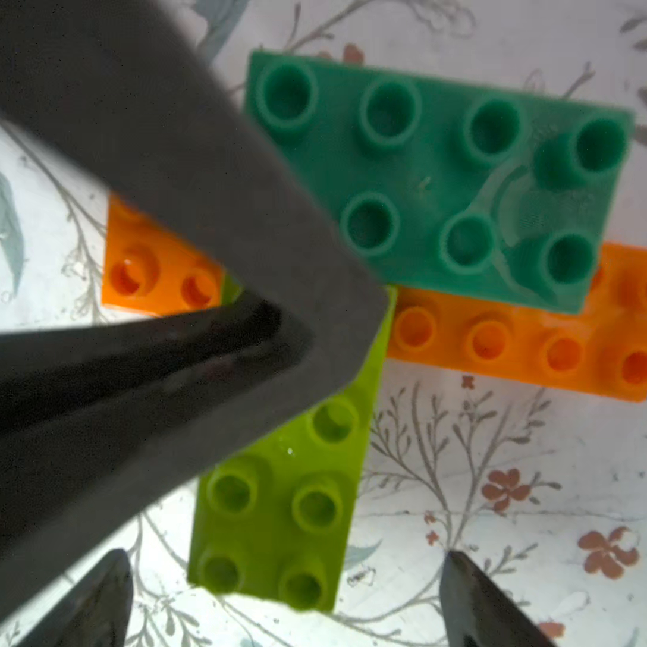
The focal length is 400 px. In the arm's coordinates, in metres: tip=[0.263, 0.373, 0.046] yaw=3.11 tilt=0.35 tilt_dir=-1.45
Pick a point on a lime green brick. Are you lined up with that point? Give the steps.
Lime green brick: at (277, 506)
Going straight down, the gripper lands at: (294, 515)
Error right in the picture ≈ -0.001 m
Error up in the picture ≈ 0.024 m
Picture right, in the arm's axes = (cos(yaw), sin(yaw)) = (cos(3.11), sin(3.11)) = (-1.000, 0.032)
Picture up, in the arm's axes = (-sin(yaw), cos(yaw)) = (-0.032, -1.000)
Move = error right × picture right + error up × picture up = -0.001 × (-1.000, 0.032) + 0.024 × (-0.032, -1.000) = (0.000, -0.024) m
Goal = tip + move = (0.263, 0.373) + (0.000, -0.024) = (0.263, 0.349) m
Distance to move = √(0.000² + (-0.024)²) = 0.024 m
Lined up (within 0.02 m)? 0.024 ≥ 0.02, so no
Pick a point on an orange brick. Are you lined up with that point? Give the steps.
Orange brick: at (524, 346)
Going straight down, the gripper lands at: (294, 515)
Error right in the picture ≈ 0.053 m
Error up in the picture ≈ 0.051 m
Picture right, in the arm's axes = (cos(yaw), sin(yaw)) = (cos(3.11), sin(3.11)) = (-1.000, 0.032)
Picture up, in the arm's axes = (-sin(yaw), cos(yaw)) = (-0.032, -1.000)
Move = error right × picture right + error up × picture up = 0.053 × (-1.000, 0.032) + 0.051 × (-0.032, -1.000) = (-0.055, -0.049) m
Goal = tip + move = (0.263, 0.373) + (-0.055, -0.049) = (0.208, 0.324) m
Distance to move = √((-0.055)² + (-0.049)²) = 0.074 m
Lined up (within 0.02 m)? 0.074 ≥ 0.02, so no
